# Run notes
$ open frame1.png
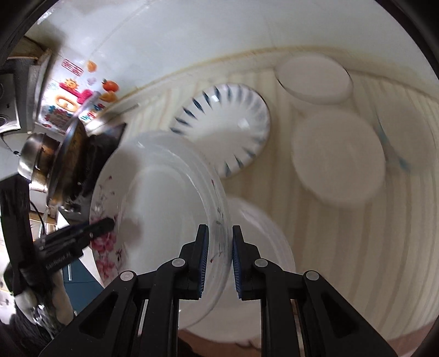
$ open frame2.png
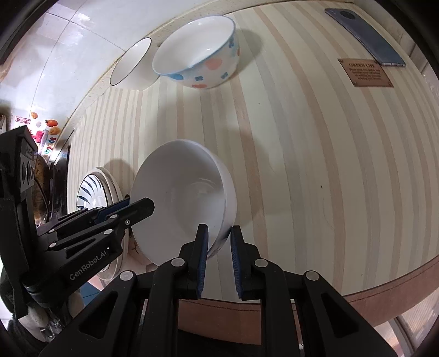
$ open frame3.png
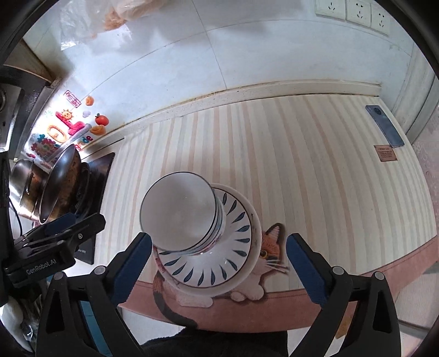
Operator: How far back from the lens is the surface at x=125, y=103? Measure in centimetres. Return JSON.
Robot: {"result_cm": 43.1}
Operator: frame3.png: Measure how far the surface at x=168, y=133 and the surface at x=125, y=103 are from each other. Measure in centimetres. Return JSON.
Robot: {"result_cm": 18.0}
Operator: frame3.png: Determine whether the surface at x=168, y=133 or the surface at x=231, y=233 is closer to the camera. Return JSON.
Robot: {"result": "surface at x=231, y=233"}
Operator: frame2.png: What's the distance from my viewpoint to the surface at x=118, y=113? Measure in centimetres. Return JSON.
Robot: {"result_cm": 29.4}
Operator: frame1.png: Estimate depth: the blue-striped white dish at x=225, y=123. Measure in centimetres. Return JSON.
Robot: {"result_cm": 28.3}
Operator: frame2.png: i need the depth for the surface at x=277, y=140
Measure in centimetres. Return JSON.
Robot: {"result_cm": 16.3}
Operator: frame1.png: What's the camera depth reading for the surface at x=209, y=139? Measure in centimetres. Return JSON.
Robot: {"result_cm": 28.9}
